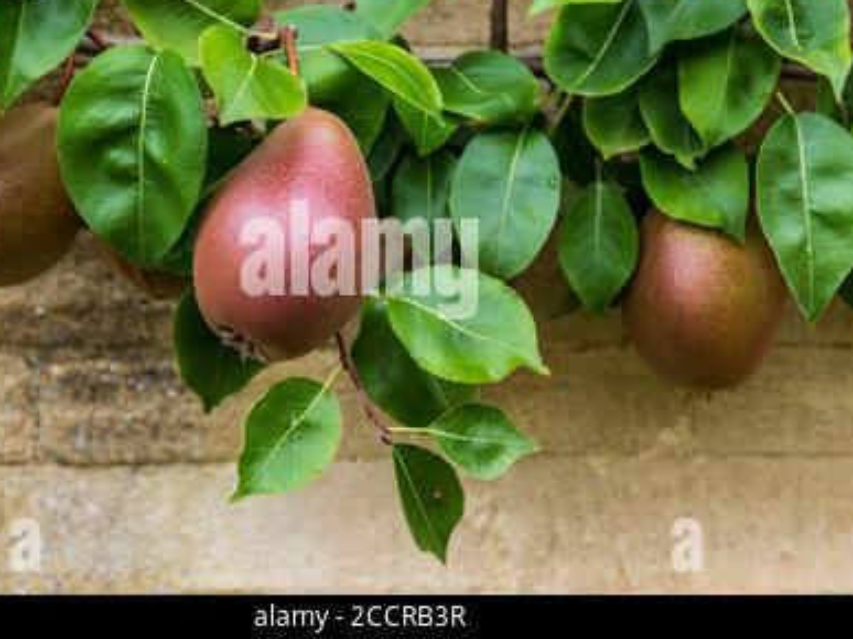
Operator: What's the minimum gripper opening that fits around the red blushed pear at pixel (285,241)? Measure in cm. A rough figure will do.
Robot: About 6 cm.
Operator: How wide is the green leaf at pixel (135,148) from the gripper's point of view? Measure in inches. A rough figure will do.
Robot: About 2 in.
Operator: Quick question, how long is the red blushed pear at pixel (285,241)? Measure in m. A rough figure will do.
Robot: About 0.09 m.
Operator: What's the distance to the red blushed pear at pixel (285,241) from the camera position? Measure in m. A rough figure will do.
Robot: About 0.76 m.
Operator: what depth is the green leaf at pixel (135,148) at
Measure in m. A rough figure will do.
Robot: About 0.80 m.
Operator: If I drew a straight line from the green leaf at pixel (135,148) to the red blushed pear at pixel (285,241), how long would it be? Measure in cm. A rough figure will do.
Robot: About 8 cm.
